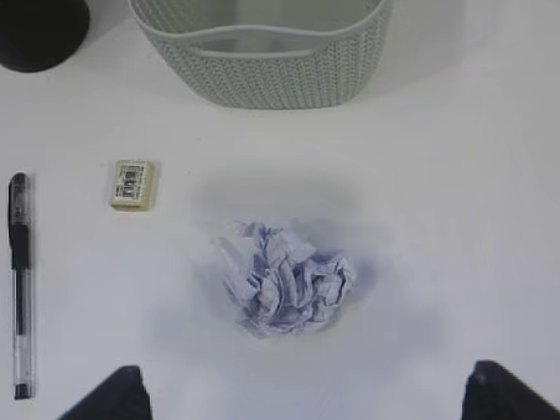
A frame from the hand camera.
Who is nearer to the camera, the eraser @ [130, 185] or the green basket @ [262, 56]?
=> the green basket
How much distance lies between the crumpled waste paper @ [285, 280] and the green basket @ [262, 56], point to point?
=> 124 millimetres
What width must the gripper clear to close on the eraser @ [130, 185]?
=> 25 millimetres
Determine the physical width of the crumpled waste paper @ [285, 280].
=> 75 millimetres
